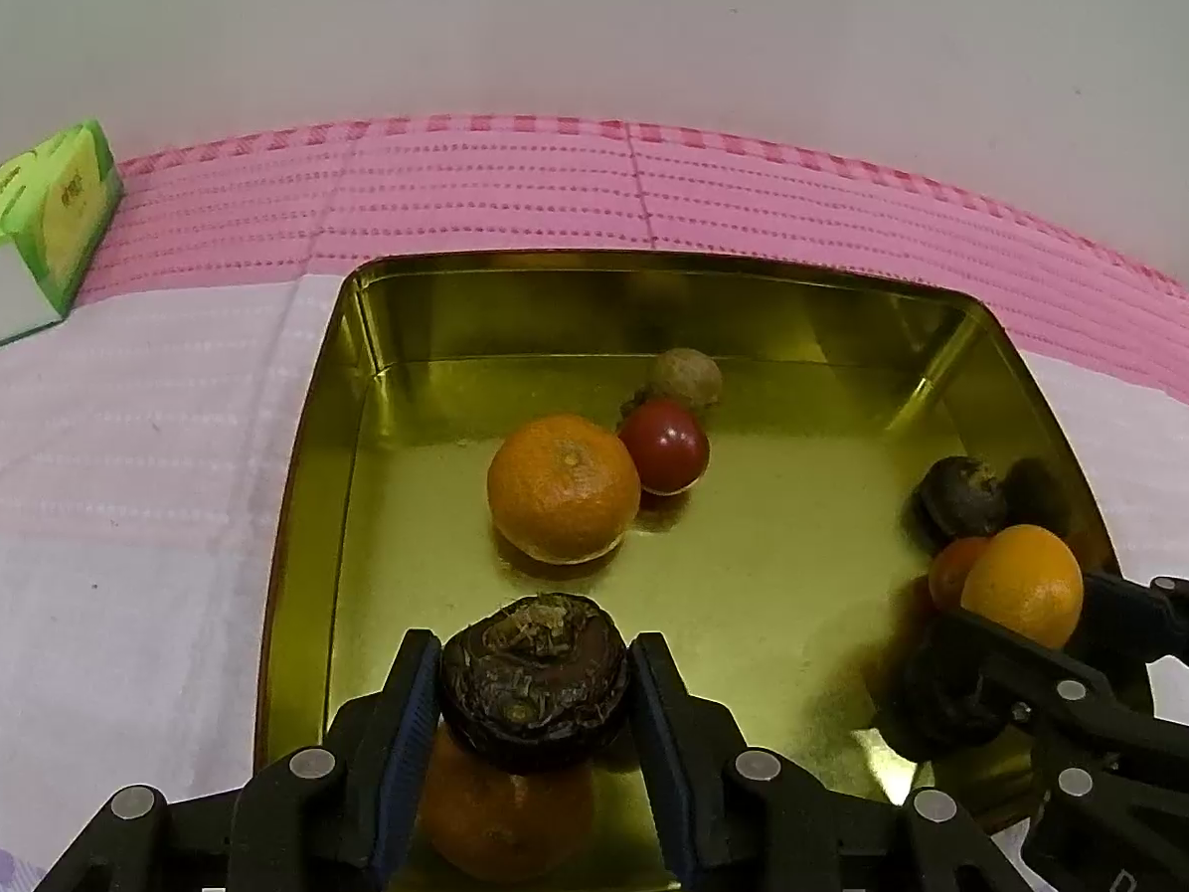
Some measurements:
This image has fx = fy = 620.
Edge to edge, the dark purple fruit at (536, 678) spans 3.6cm.
Looking through the camera, the green tissue box is about 21.2cm away.
Relative to the camera, the gold tin tray at (778, 580) sits at a depth of 17.6cm.
